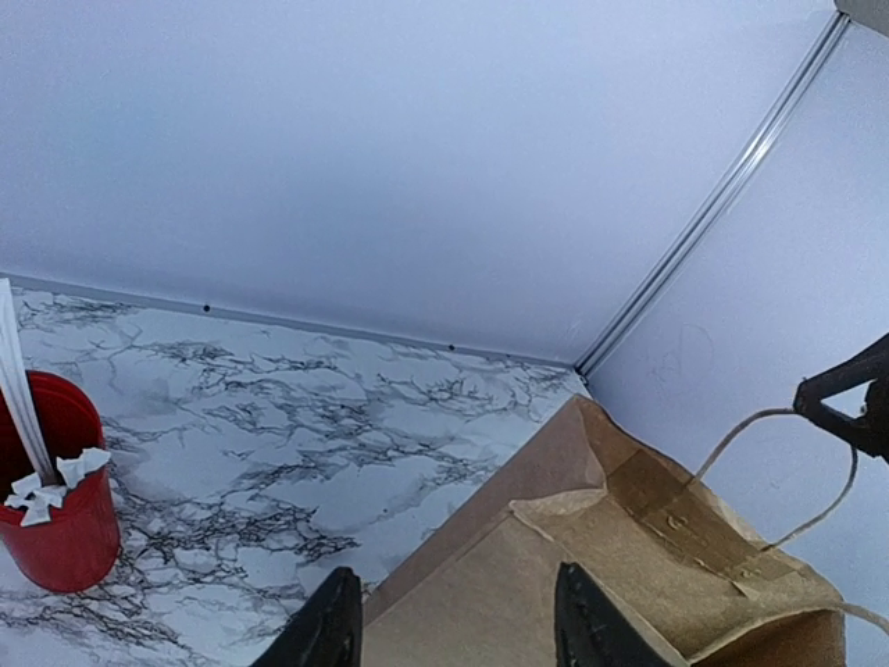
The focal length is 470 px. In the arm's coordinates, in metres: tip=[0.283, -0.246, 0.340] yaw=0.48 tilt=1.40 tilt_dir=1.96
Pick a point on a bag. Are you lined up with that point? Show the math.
Bag: at (634, 549)
Spot straight below the gripper: below the image
Offset right in the image ≈ 0.170 m
Offset up in the image ≈ 0.088 m
Image right, in the arm's axes = (cos(yaw), sin(yaw)) = (cos(0.48), sin(0.48)) = (0.887, 0.462)
Image up, in the arm's axes = (-sin(yaw), cos(yaw)) = (-0.462, 0.887)
Move = offset right × image right + offset up × image up = 0.170 × (0.887, 0.462) + 0.088 × (-0.462, 0.887) = (0.110, 0.157) m
Goal = tip + move = (0.283, -0.246) + (0.110, 0.157) = (0.393, -0.089) m
Distance to move = √(0.110² + 0.157²) = 0.192 m
Lined up (within 0.02 m)? 0.192 ≥ 0.02, so no
